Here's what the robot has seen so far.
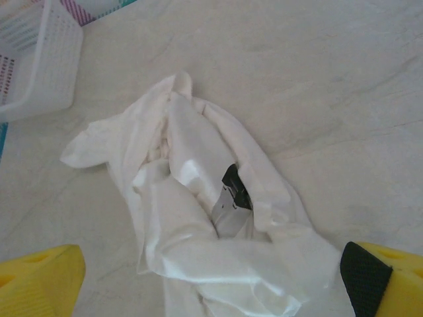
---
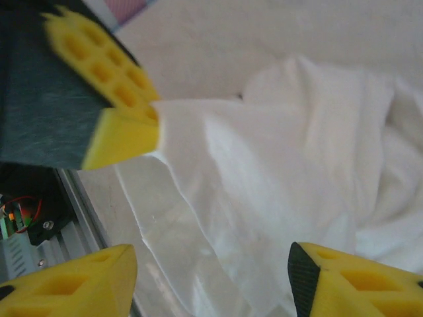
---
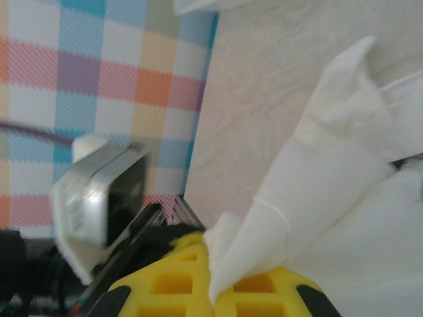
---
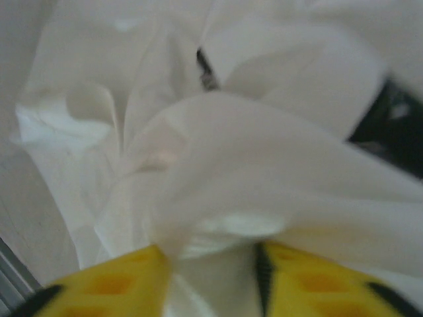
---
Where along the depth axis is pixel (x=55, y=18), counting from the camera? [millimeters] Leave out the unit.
223
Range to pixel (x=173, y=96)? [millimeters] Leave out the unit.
181
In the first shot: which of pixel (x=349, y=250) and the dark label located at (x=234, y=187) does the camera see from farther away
dark label located at (x=234, y=187)
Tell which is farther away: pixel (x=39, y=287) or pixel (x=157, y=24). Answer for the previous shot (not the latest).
pixel (x=157, y=24)
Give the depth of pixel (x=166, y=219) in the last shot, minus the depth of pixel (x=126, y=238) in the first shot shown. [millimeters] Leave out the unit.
-320
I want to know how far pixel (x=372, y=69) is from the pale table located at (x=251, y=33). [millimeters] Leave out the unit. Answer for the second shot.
199
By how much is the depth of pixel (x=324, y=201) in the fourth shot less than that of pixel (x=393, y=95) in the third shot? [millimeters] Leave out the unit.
180
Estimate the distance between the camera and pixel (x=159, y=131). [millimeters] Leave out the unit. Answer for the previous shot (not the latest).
717
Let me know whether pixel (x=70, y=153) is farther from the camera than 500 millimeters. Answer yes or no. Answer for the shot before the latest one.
Yes.
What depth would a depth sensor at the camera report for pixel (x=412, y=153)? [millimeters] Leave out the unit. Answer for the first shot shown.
254
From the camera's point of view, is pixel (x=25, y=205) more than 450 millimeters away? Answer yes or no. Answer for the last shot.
No.
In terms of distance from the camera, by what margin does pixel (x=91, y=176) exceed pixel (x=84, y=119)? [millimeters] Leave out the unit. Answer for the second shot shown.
301
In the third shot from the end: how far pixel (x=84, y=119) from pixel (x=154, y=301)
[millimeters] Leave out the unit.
247
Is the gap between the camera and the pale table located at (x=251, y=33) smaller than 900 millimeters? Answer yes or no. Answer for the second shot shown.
Yes.
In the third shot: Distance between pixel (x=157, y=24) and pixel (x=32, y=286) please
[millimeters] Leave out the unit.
615
